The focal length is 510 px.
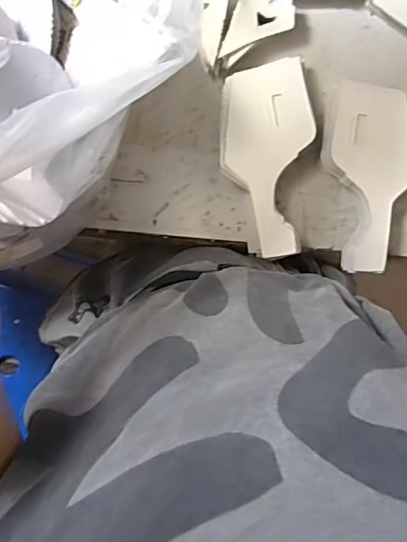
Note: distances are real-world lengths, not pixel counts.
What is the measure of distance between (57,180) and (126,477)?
0.24 m

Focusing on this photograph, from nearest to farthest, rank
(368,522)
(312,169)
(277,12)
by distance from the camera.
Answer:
(368,522) < (277,12) < (312,169)

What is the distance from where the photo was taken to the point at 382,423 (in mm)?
263

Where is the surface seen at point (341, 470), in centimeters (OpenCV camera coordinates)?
(6.5, 9.4, 24.4)

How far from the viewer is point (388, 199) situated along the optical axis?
1.863 ft

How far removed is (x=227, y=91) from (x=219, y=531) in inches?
17.39

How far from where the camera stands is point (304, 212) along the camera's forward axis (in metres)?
0.61

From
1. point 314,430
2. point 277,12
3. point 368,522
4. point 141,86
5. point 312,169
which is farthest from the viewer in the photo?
point 312,169

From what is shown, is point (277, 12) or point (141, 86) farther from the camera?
point (277, 12)

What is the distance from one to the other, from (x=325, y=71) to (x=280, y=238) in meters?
0.20

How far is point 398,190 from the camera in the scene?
1.861 ft

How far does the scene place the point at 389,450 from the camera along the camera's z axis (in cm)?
24.9

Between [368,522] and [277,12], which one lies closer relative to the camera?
[368,522]

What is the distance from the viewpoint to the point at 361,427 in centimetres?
26.0

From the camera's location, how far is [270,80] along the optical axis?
0.55 m

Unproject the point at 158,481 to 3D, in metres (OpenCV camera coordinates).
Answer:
(-0.022, 0.104, 0.256)

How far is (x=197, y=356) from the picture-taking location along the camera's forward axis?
354mm

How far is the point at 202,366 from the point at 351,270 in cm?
30.2

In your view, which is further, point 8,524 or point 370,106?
point 370,106

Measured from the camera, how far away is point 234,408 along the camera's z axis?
30.2 centimetres

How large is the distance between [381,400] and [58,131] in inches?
9.48

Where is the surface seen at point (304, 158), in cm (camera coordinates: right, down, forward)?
(11.8, -13.1, 59.3)

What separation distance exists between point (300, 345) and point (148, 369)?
106 millimetres
